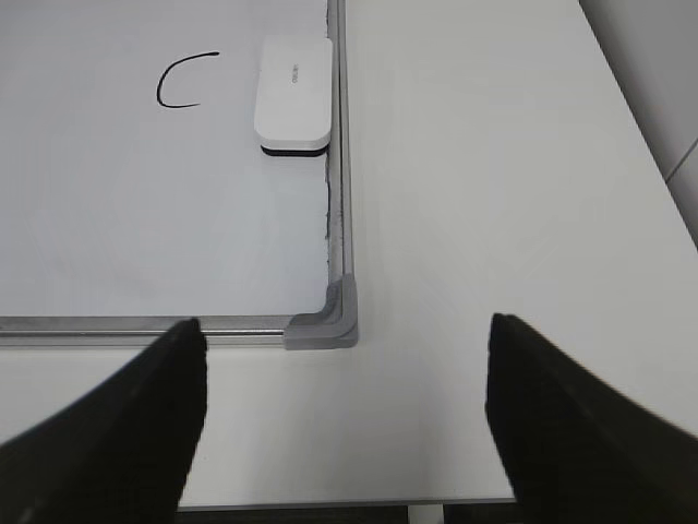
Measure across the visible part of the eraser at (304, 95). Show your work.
True size ≈ 6.1 cm
Edge pixels: (257, 94), (332, 97)
Size in pixels = sqrt((332 - 257)^2 + (97 - 94)^2) = 75 px
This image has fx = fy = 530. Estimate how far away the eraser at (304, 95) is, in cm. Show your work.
Depth = focal length * true size / size in pixels = 530 * 6.1 / 75 = 43.1 cm
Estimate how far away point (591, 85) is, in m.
0.506
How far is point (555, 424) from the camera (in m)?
0.088
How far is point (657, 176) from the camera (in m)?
0.442
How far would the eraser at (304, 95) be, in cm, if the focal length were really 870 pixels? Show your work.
Depth = focal length * true size / size in pixels = 870 * 6.1 / 75 = 70.8 cm
